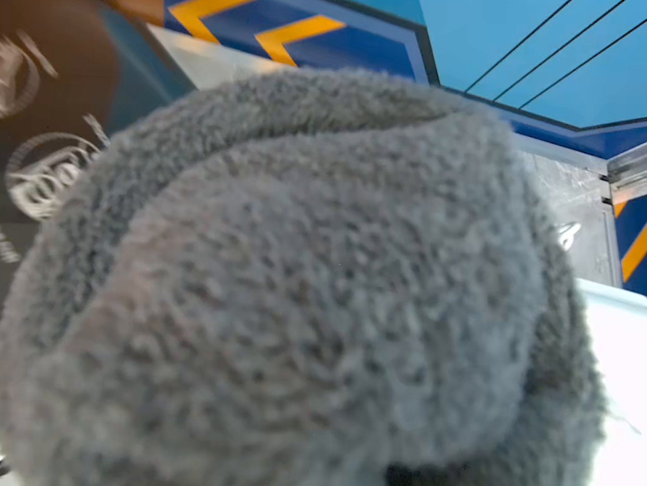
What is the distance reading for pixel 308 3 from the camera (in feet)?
1.190

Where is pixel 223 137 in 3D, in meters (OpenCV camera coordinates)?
(-0.016, -0.015, 0.064)

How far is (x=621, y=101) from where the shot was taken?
0.458 metres

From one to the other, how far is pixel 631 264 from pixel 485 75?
12.46 inches

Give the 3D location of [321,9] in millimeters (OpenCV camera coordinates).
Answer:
(-3, -194, 368)

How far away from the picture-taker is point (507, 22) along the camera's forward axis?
1.213 feet

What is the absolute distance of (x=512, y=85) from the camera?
0.447 meters

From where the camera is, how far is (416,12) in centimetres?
36.5

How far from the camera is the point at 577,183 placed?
0.509m

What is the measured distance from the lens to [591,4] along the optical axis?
1.145 ft

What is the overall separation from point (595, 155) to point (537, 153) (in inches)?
4.67

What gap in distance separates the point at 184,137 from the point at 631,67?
1.601 feet

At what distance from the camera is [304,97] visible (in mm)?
65

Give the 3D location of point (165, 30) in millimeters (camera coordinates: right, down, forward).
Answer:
(-148, -185, 374)

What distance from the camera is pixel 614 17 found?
1.181ft

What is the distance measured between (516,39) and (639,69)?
0.128 metres
